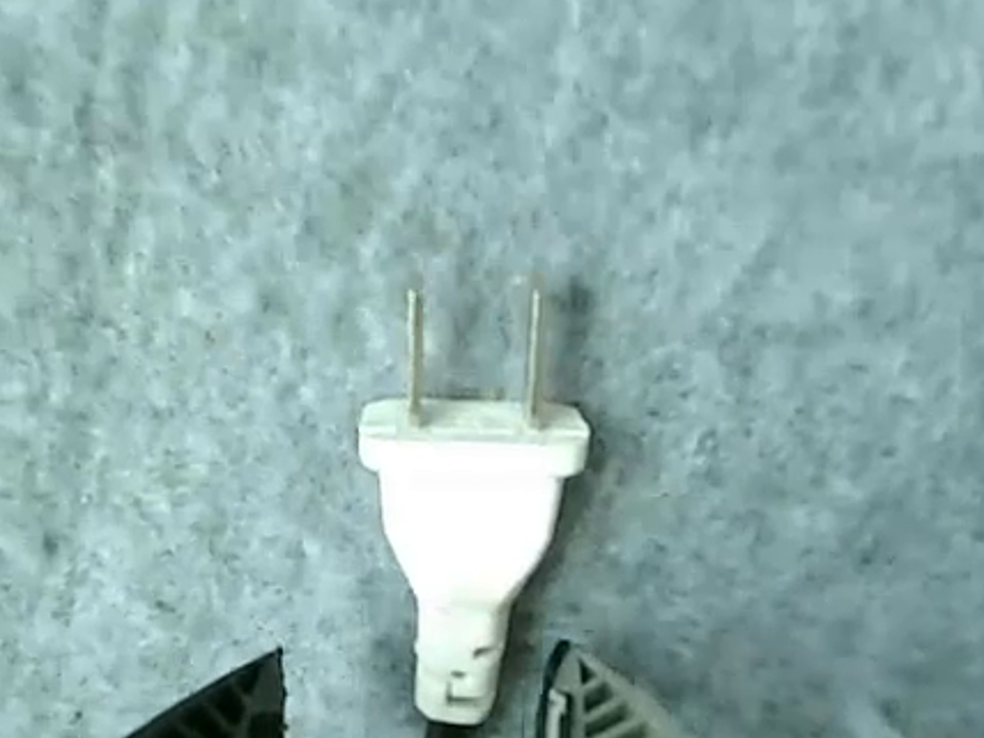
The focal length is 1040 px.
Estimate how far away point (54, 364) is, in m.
0.135
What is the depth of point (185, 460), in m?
0.137
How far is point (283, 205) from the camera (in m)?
0.121
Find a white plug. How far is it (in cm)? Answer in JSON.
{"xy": [470, 472], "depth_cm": 12.0}
